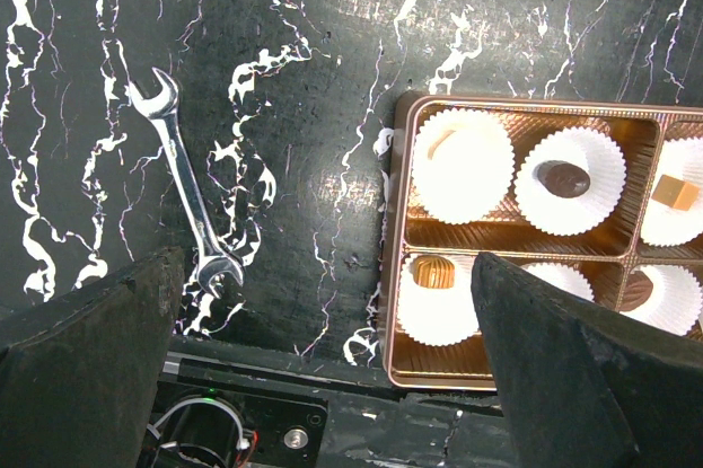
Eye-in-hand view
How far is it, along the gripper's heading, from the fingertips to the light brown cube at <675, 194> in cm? 14
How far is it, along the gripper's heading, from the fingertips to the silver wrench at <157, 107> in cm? 19
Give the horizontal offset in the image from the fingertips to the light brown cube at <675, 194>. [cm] 25 to the right
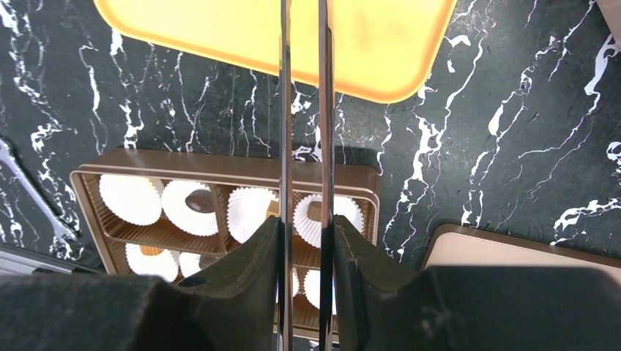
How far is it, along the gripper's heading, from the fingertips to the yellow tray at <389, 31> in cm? 18
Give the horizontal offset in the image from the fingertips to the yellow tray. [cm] 7 to the right
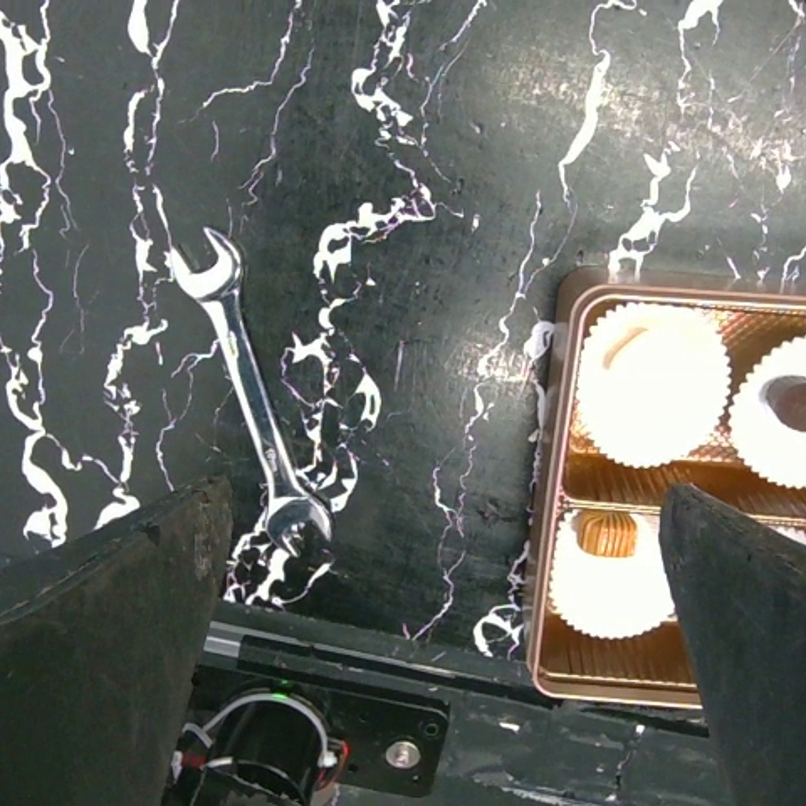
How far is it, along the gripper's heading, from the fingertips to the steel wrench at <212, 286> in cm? 18
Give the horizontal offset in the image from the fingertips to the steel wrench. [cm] 11 to the left
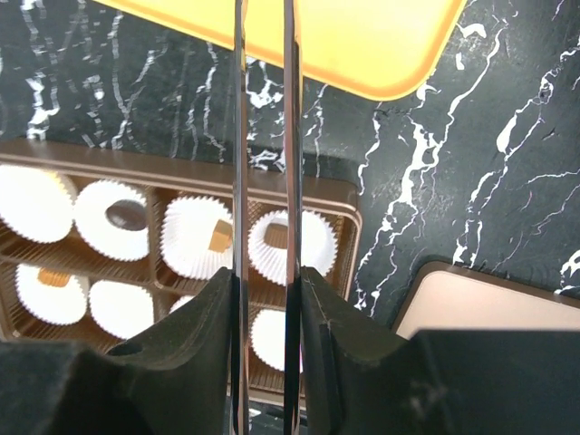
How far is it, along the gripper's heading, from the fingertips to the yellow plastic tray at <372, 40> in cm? 19
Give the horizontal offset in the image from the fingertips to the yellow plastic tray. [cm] 7 to the right
